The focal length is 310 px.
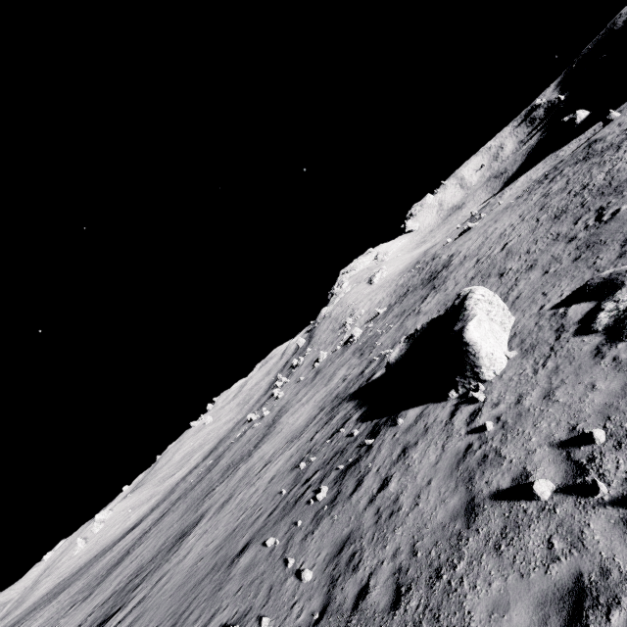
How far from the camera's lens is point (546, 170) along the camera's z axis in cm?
5125

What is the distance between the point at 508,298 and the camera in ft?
52.6

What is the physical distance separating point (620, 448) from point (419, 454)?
5135 millimetres

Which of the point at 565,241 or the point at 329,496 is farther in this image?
the point at 565,241

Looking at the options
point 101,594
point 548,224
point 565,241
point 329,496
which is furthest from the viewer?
point 101,594

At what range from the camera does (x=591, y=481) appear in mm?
5191

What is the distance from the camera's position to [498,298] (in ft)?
41.8

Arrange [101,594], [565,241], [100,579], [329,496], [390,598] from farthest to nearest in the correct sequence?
[100,579] → [101,594] → [565,241] → [329,496] → [390,598]

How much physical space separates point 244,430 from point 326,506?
4772cm

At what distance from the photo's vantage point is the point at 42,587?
60.9 metres

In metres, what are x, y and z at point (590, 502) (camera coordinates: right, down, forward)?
(4.36, 2.97, 4.94)

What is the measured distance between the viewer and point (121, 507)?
77.0 metres

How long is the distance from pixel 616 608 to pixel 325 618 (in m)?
5.55

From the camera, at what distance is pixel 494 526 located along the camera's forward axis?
578 centimetres

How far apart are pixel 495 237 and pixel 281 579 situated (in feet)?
112

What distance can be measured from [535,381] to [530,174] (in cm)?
7033

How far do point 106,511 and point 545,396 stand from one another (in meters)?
100

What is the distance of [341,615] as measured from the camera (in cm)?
661

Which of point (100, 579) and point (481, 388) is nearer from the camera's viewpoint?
point (481, 388)

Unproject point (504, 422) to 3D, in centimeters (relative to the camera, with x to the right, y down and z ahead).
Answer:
(486, 279, 800)

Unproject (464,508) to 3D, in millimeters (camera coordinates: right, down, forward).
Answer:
(3187, 4116, 6602)

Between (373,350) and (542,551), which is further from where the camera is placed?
(373,350)

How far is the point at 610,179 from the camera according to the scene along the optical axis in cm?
1964
